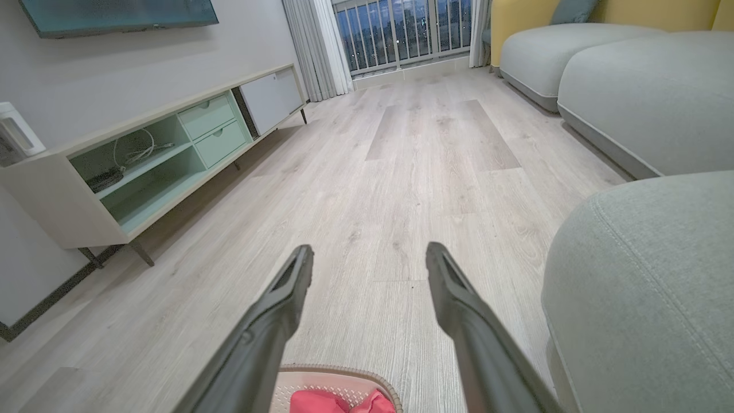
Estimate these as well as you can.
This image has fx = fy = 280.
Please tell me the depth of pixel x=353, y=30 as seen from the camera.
368.9 centimeters
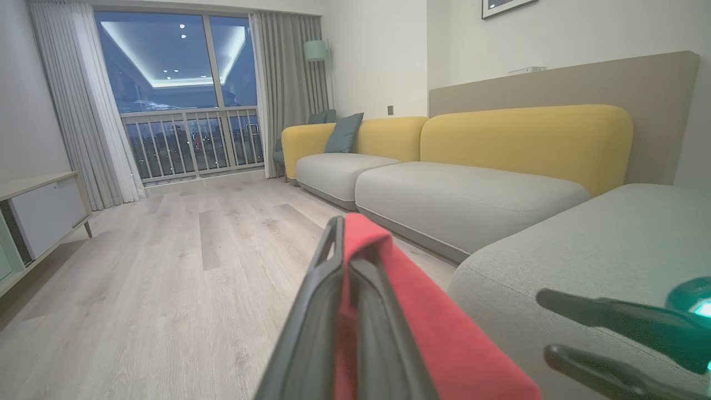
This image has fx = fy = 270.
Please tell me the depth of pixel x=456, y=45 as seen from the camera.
252.4 centimeters
